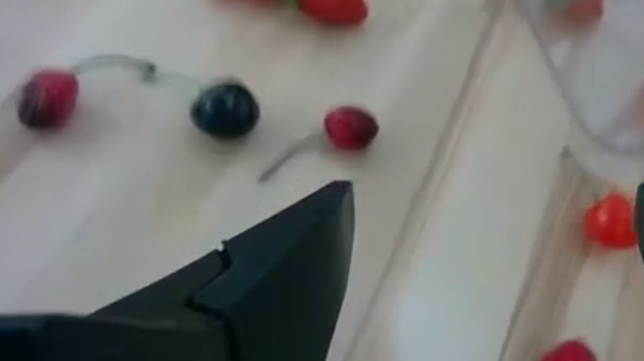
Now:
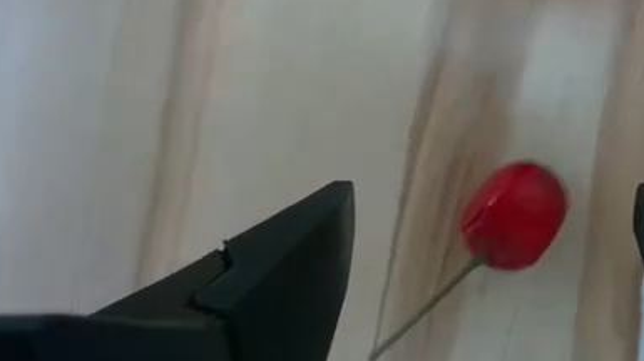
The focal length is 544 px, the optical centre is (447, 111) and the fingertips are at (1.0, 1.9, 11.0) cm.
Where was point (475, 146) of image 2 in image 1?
[542, 337]
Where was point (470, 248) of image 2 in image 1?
out of view
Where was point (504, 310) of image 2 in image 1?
out of view
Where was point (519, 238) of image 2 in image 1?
out of view
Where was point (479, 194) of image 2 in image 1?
[544, 360]
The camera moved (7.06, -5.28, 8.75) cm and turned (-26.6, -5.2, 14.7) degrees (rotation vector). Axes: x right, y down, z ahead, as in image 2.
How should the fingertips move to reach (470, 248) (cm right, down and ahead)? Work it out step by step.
In image 1: out of view, so can't triangulate
Depth ≈ 12.1 cm
Right of the camera = (x - centre x) × depth / focal length = (470 - 447) × 12.1 / 544 = 0.5 cm
Down from the camera = (y - centre y) × depth / focal length = (248 - 111) × 12.1 / 544 = 3.0 cm
From the fingertips = (right, down, depth) - fingertips = (0.5, 3.0, 12.1) - (1.0, 1.9, 11.0) = (-0.5, 1.1, 1.1) cm
Between the fingers? maybe
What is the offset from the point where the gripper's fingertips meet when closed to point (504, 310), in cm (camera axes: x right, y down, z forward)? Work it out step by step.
In image 1: out of view, so can't triangulate
Depth ≈ 12.9 cm
Right of the camera = (x - centre x) × depth / focal length = (504 - 447) × 12.9 / 544 = 1.4 cm
Down from the camera = (y - centre y) × depth / focal length = (310 - 111) × 12.9 / 544 = 4.7 cm
From the fingertips = (right, down, depth) - fingertips = (1.4, 4.7, 12.9) - (1.0, 1.9, 11.0) = (0.4, 2.8, 1.9) cm
Between the fingers? no
